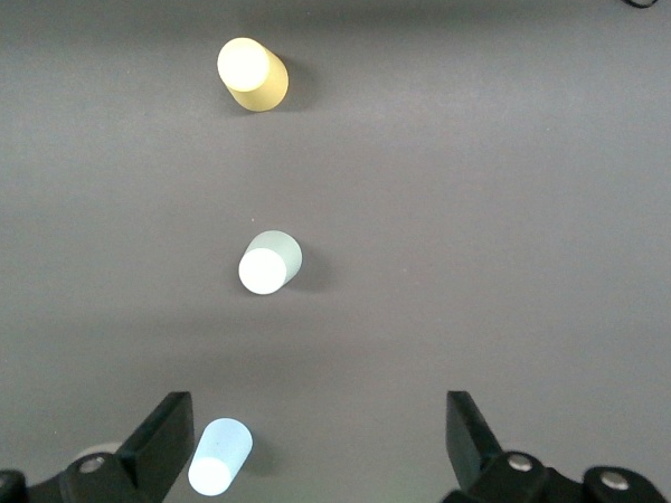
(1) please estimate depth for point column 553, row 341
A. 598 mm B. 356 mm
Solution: A
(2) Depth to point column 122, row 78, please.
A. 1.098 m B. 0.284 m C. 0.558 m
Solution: C
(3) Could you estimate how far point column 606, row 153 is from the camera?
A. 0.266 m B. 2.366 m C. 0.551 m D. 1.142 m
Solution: C
